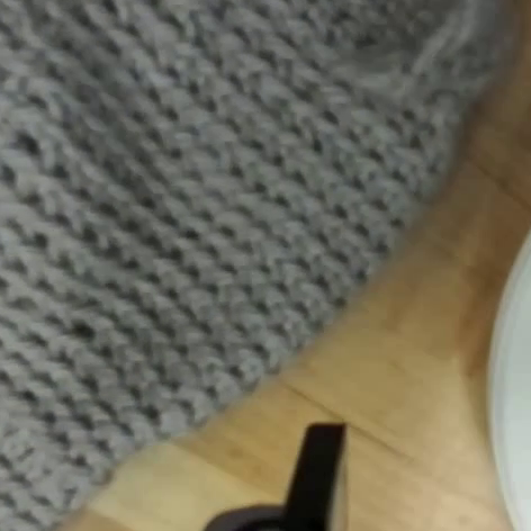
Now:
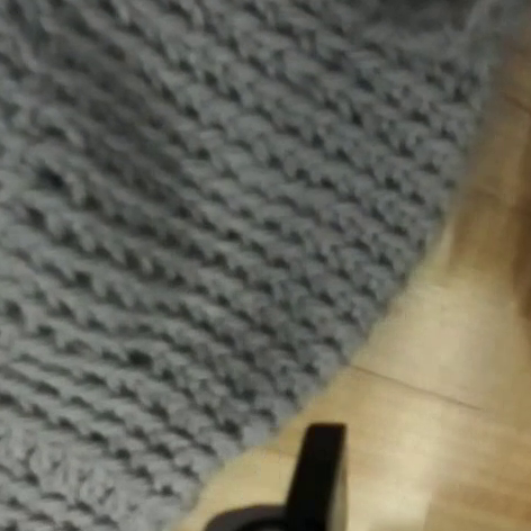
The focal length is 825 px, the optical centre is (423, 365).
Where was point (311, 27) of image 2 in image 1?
[289, 57]
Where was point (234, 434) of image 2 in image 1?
[153, 419]
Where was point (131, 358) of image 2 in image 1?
[75, 327]
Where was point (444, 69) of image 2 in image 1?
[405, 116]
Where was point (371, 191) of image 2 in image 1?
[320, 215]
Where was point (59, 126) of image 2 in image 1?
[43, 97]
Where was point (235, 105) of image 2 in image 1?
[209, 113]
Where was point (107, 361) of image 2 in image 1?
[51, 324]
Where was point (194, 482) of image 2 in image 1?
[106, 457]
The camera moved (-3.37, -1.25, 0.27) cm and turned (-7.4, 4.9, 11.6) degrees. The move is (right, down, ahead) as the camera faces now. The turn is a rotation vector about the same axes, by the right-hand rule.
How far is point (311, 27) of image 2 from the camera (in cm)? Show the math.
Match in image 1: (289, 57)
Lens distortion: small
With the camera's turn undone = (289, 57) rotated by (7.4, -4.9, -11.6) degrees = (130, -35)
Disparity in x = 130 − 311 = -181 px
Pixels from centre = 130 − 423 = -293 px
Depth = (focal length × move right − pixels from centre × move ahead) ÷ disparity = (825 × (-3.37) − (-293) × 0.27) ÷ (-181) = (-2780.25 − (-79.11)) ÷ (-181) = -2701.14 ÷ (-181) = 14.9 cm
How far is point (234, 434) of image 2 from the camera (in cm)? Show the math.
Match in image 1: (153, 419)
Lens distortion: small
With the camera's turn undone = (153, 419) rotated by (7.4, -4.9, -11.6) degrees = (80, 375)
Disparity in x = 80 − 234 = -154 px
Pixels from centre = 80 − 423 = -343 px
Depth = (focal length × move right − pixels from centre × move ahead) ÷ disparity = (825 × (-3.37) − (-343) × 0.27) ÷ (-154) = (-2780.25 − (-92.61)) ÷ (-154) = -2687.64 ÷ (-154) = 17.5 cm
